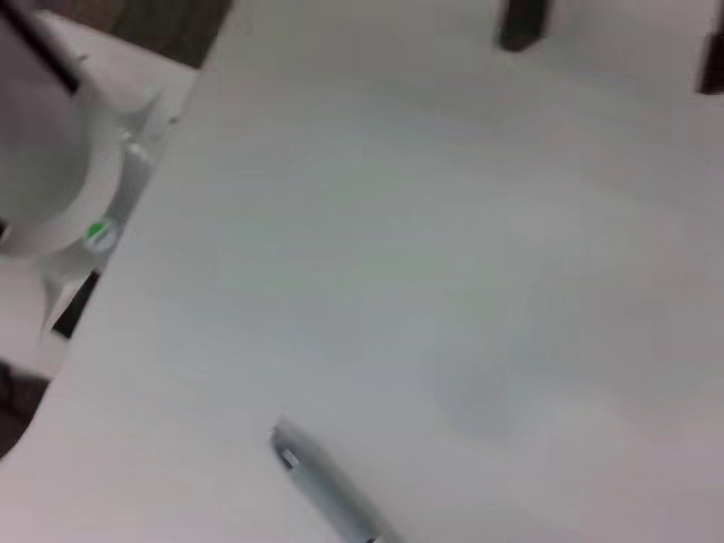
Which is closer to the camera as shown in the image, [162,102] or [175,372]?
[175,372]

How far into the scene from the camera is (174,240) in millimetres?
284

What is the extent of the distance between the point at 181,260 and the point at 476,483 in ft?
0.49

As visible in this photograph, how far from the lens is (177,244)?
0.28 m

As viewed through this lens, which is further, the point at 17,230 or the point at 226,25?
the point at 17,230

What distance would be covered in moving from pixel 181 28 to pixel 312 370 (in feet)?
3.51

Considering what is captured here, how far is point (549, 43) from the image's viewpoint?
11.84 inches

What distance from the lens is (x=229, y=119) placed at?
29.4 cm

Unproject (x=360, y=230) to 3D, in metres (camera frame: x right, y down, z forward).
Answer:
(-0.004, -0.018, 0.286)

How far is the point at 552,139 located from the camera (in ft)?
0.96

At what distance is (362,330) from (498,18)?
15.0 cm

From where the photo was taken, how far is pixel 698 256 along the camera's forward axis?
285 millimetres

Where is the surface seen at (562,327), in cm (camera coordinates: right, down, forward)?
(7.9, 2.2, 27.9)

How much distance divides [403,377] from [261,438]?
0.199 ft

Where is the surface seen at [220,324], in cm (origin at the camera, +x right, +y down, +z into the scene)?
(-6.0, 2.1, 27.8)

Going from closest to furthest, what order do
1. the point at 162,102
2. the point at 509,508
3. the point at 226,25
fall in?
the point at 509,508 < the point at 226,25 < the point at 162,102

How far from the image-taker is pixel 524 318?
28.0cm

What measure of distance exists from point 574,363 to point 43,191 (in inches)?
21.95

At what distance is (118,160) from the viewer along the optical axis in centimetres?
68.9

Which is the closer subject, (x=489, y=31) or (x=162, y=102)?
(x=489, y=31)

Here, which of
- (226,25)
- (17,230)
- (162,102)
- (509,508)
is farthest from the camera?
(162,102)

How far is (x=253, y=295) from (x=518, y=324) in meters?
0.11

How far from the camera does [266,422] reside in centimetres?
27.0
